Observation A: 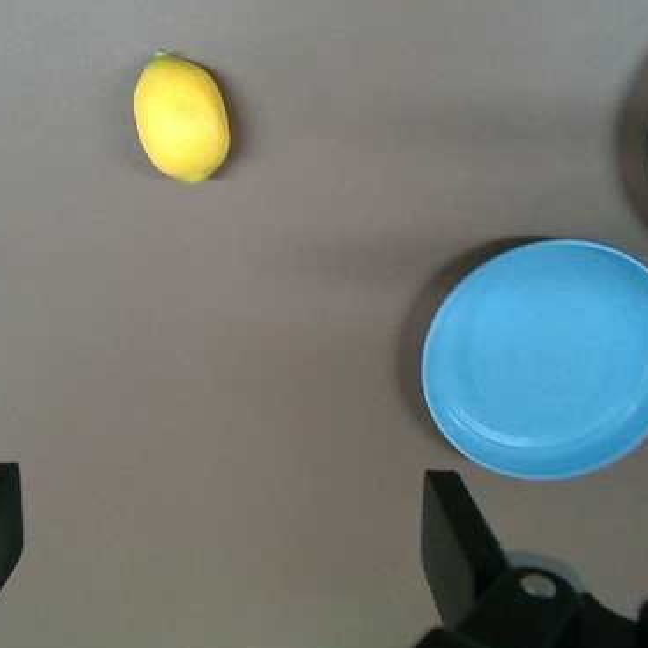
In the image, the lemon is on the left.
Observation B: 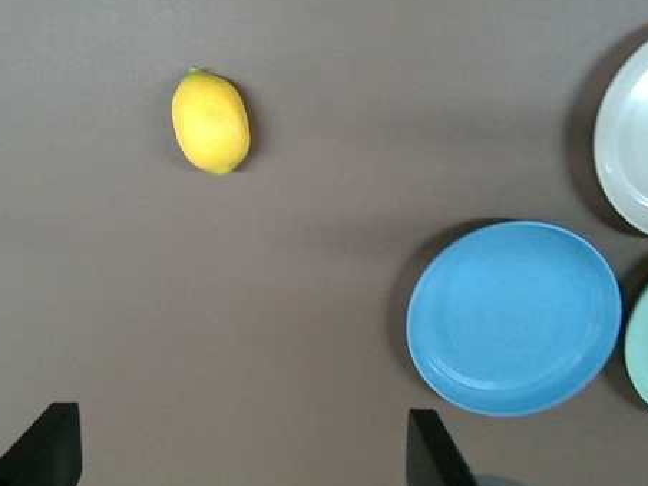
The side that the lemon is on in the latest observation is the left.
